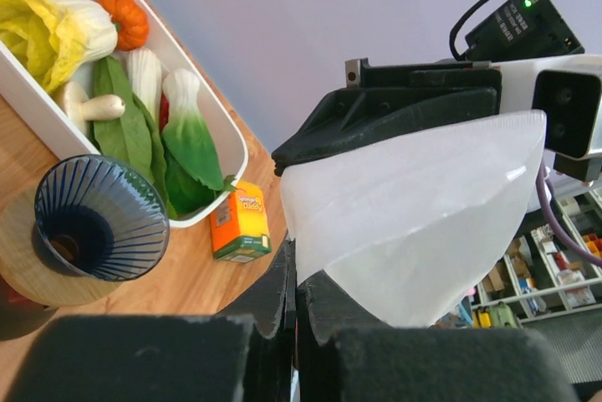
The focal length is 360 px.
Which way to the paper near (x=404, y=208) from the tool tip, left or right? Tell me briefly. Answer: The answer is right.
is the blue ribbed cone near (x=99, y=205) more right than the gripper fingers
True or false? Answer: False
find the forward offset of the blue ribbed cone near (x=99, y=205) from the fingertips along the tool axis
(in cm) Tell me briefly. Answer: 10.3 cm more.
